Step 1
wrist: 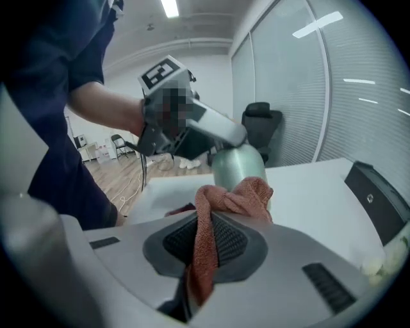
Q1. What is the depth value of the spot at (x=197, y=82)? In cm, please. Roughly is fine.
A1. 210 cm

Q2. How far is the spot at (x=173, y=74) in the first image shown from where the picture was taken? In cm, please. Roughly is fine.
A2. 10 cm

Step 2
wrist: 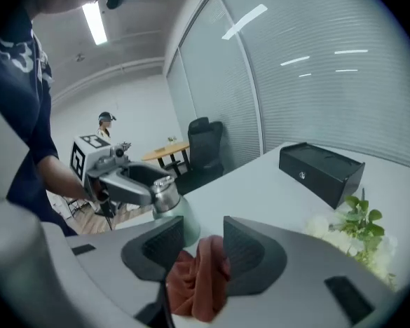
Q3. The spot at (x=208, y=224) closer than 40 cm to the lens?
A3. yes

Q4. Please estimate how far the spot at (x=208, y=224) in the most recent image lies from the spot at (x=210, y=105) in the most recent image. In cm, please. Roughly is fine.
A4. 135 cm

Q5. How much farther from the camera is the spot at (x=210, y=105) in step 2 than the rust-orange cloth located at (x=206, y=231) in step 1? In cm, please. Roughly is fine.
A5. 117 cm

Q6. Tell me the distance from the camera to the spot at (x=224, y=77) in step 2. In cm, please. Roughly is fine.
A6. 87 cm

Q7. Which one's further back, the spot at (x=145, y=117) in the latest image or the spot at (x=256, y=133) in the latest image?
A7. the spot at (x=145, y=117) in the latest image

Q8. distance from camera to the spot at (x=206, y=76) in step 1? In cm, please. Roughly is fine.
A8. 203 cm

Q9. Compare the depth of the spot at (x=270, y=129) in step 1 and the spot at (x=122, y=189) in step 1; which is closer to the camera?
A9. the spot at (x=270, y=129) in step 1

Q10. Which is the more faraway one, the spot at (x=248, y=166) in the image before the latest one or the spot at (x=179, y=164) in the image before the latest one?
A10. the spot at (x=179, y=164) in the image before the latest one

